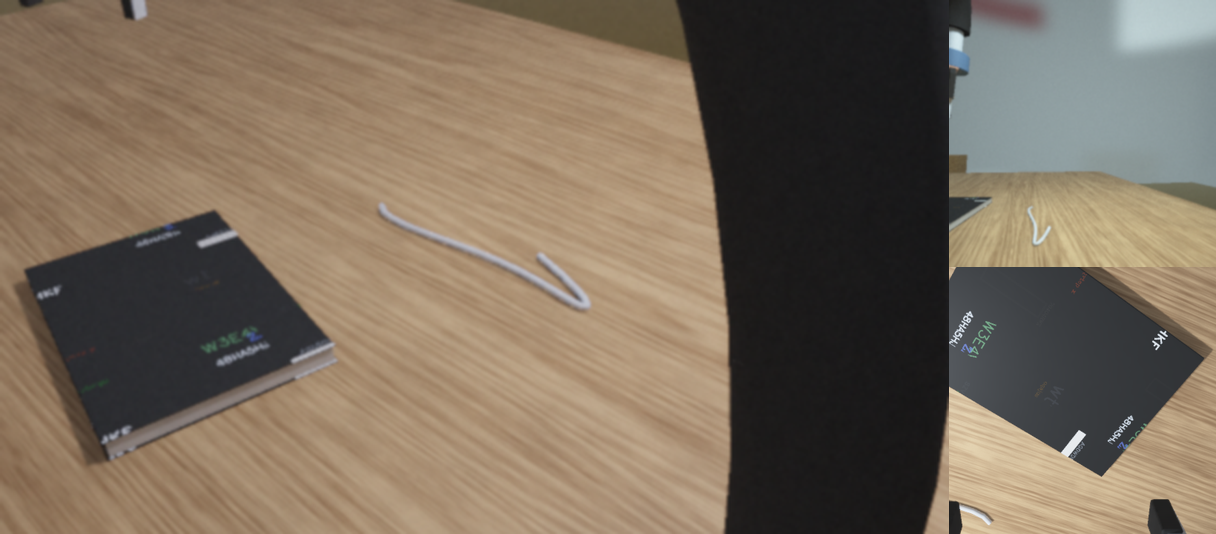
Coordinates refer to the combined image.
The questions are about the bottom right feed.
The gripper tips — how far from the book (millimeters)? No need to be exact. Number only.

226

